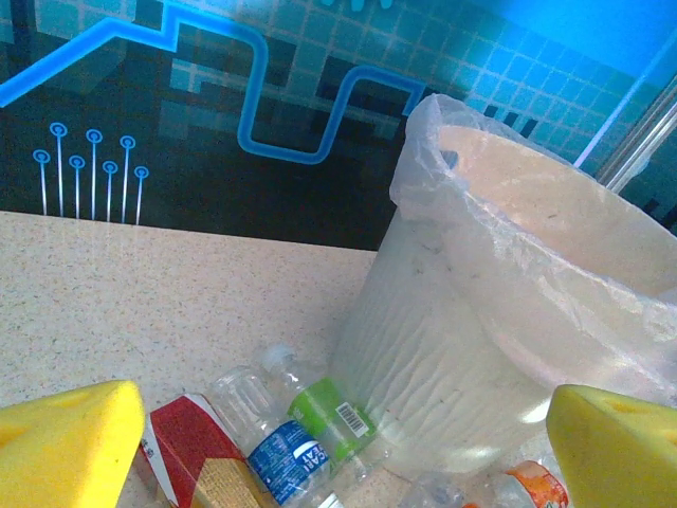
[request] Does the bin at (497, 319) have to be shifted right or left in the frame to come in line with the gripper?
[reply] left
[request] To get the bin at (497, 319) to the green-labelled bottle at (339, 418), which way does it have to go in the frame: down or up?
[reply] down
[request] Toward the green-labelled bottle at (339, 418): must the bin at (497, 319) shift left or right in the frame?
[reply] left
